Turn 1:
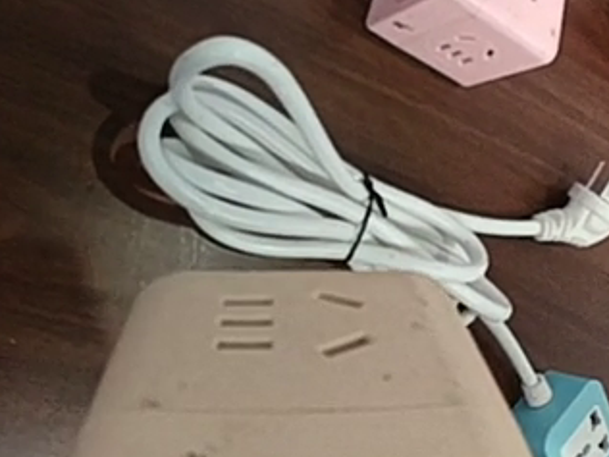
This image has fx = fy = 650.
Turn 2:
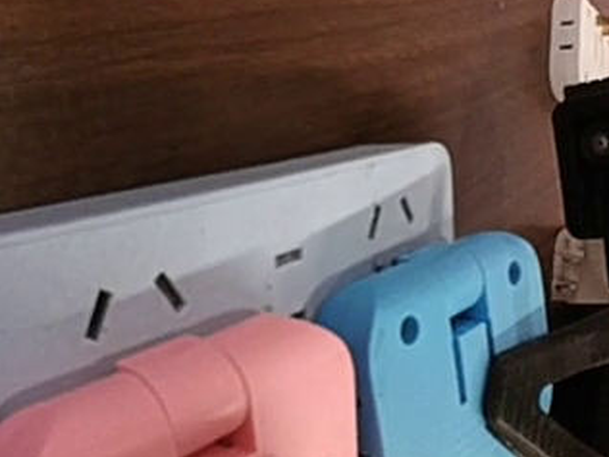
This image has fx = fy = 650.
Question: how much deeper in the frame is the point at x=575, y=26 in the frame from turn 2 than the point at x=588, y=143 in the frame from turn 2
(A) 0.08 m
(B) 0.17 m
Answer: (A)

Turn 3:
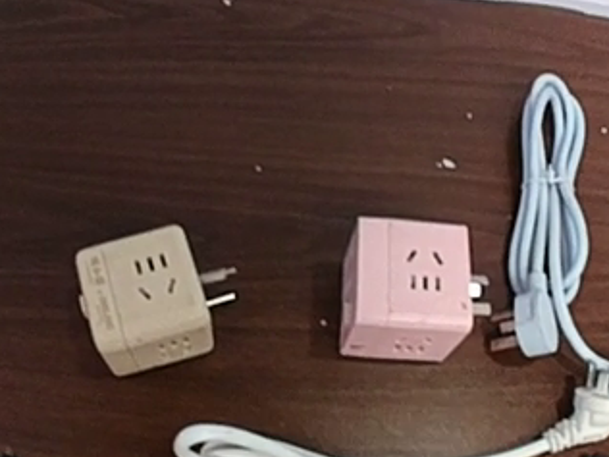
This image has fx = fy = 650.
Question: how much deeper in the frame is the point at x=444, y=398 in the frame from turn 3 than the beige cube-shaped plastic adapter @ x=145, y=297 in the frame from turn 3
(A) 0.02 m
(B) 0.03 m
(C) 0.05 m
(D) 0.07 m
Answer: (C)

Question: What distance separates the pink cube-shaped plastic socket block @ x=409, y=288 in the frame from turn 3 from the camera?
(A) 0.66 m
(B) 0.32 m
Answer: (B)

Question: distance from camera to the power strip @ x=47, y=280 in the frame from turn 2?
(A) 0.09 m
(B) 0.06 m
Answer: (A)

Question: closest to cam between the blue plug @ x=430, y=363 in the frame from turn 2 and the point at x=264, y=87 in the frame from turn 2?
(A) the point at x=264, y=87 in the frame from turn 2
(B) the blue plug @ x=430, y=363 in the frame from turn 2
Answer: (B)

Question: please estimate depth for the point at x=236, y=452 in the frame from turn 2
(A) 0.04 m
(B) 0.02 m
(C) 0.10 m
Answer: (C)

